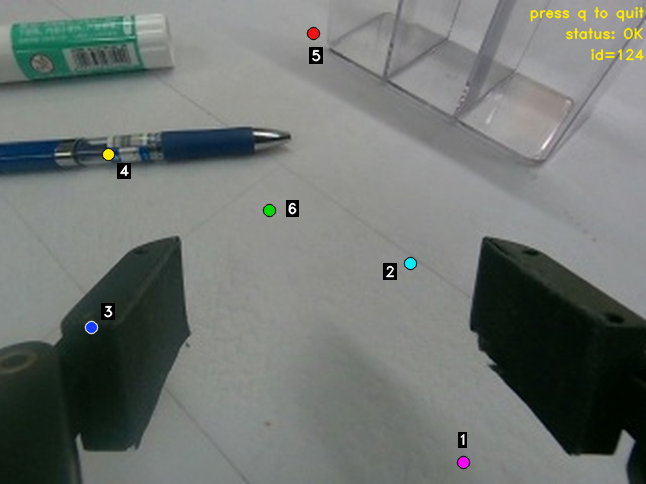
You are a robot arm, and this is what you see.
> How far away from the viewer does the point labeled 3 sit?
In this image, the depth of the point labeled 3 is roughly 6.0 centimeters.
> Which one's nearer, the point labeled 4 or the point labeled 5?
From the camera's viewpoint, the closer of the point labeled 4 and the point labeled 5 is the point labeled 4.
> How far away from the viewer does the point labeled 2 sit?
The point labeled 2 is at a depth of 17.0 centimeters.
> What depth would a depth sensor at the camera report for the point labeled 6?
Measured from the camera, the point labeled 6 is 17.9 centimeters away.
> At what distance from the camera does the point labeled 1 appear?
Relative to the camera, the point labeled 1 sits at a depth of 13.1 centimeters.
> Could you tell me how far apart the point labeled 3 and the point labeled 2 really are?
Straight-line distance, the point labeled 3 to the point labeled 2: 12.8 centimeters.
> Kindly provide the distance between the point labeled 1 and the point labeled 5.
The straight-line distance between the point labeled 1 and the point labeled 5 is 23.2 centimeters.
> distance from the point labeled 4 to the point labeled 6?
From the point labeled 4 to the point labeled 6 it is 7.3 centimeters.
